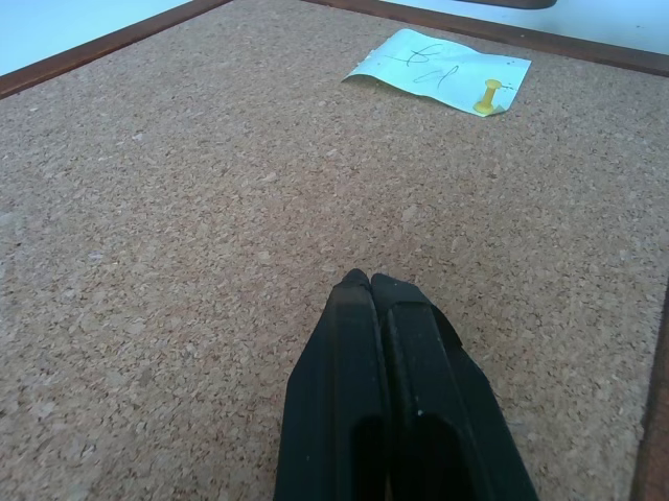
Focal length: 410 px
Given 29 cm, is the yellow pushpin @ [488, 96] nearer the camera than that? yes
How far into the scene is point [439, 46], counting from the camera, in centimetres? Maybe 20.3 cm.
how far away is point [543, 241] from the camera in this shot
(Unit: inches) Roughly 4.7 in.
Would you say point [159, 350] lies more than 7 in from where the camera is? no
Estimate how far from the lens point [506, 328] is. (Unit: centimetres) The depth is 10.1 cm.
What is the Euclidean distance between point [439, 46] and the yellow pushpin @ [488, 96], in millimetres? About 52 mm apart.
